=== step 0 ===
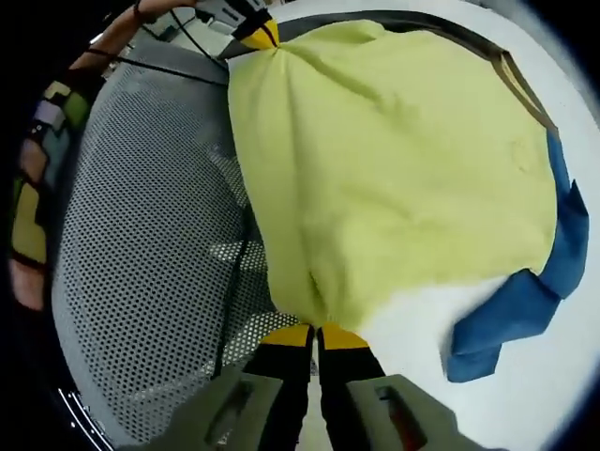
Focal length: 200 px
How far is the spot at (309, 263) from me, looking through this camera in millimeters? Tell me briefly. About 142 millimeters from the camera.
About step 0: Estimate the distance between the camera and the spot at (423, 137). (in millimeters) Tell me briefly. Around 121 millimeters.
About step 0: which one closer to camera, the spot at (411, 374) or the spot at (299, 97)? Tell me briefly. The spot at (411, 374), by the look of it.
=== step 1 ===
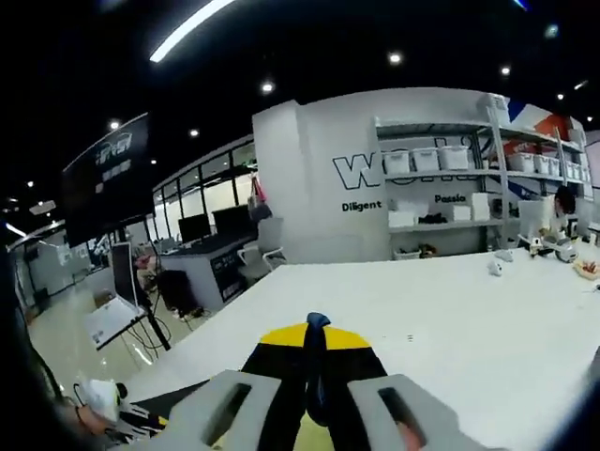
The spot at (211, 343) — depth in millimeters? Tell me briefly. 448 millimeters, roughly.
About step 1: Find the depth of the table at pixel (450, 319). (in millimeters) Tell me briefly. It's 491 millimeters away.
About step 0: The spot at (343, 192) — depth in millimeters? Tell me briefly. Close to 128 millimeters.
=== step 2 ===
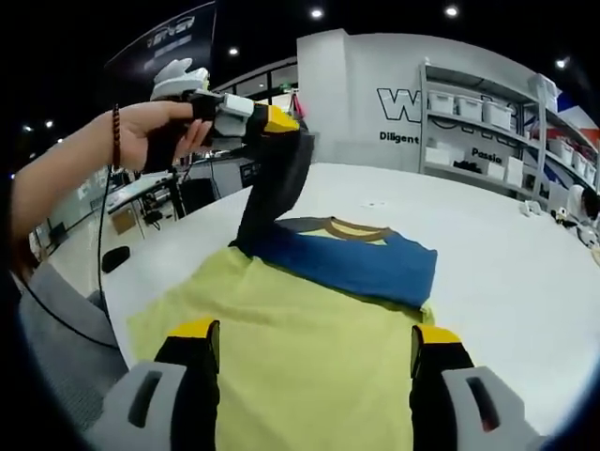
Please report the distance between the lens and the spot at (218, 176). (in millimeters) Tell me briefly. 2128 millimeters.
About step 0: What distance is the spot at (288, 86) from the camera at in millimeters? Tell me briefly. The depth is 153 millimeters.
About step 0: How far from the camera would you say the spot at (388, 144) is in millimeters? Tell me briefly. About 128 millimeters.
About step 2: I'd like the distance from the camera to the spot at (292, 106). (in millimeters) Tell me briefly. Maybe 2258 millimeters.
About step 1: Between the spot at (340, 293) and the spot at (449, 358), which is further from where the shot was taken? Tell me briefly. Probably the spot at (340, 293).
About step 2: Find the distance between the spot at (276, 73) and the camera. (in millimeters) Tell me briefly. Roughly 2803 millimeters.
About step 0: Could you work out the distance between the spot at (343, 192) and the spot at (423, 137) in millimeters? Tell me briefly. I get 81 millimeters.
